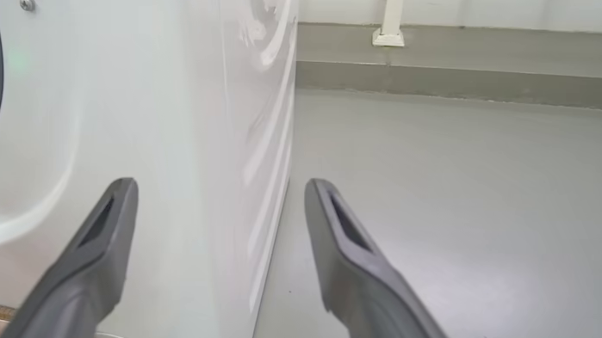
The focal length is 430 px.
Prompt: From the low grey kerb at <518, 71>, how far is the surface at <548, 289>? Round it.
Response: 50 cm

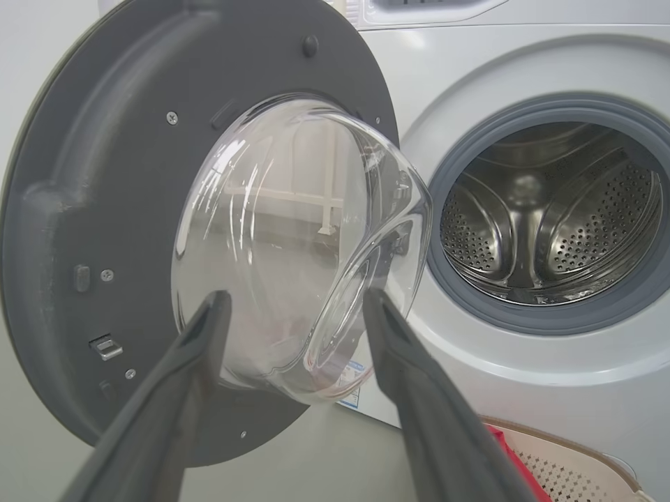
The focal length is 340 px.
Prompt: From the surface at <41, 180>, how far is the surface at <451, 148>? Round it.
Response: 47 cm

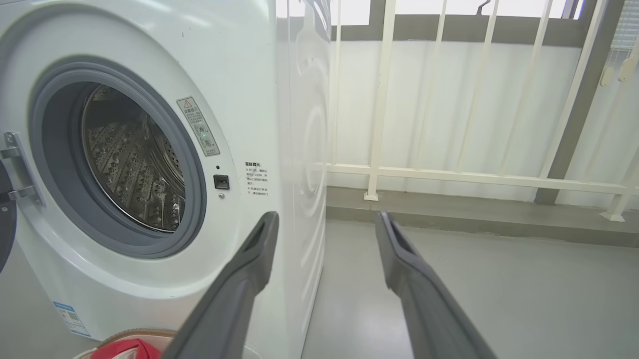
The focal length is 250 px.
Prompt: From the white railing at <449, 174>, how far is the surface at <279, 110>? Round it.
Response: 103 cm

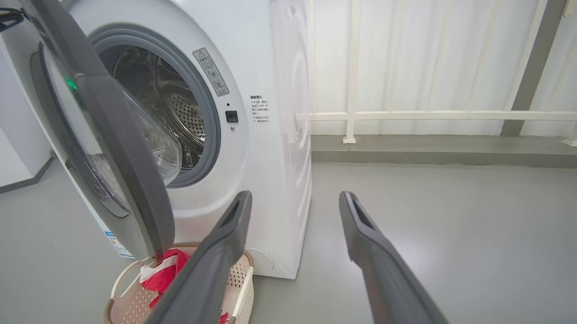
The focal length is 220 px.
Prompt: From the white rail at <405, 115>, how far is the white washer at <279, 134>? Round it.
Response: 98 cm

